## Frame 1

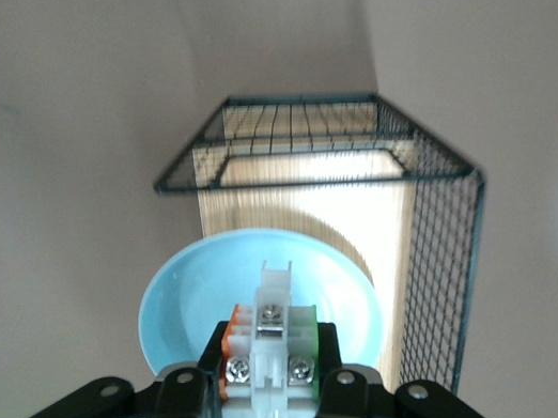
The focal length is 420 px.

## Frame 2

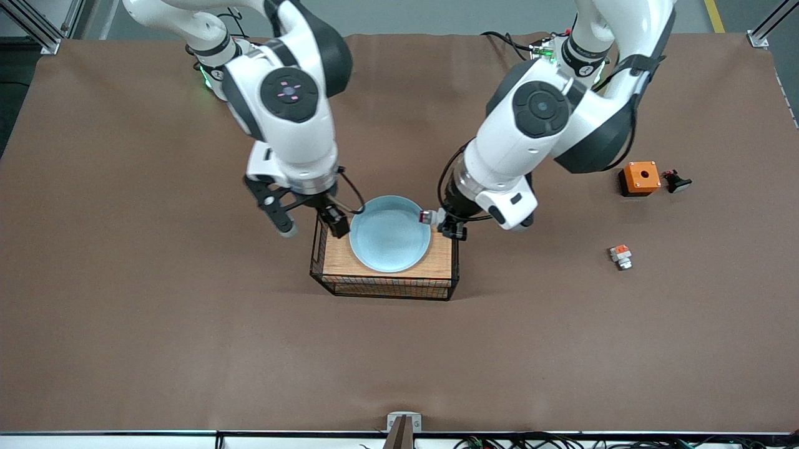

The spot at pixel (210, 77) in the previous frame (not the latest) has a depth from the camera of 41.4cm.
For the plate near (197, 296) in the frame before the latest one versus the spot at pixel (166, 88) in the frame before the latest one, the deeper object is the spot at pixel (166, 88) in the frame before the latest one.
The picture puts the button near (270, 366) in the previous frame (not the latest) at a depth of 12.5cm.
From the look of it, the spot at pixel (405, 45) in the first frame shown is 39.6cm from the camera.
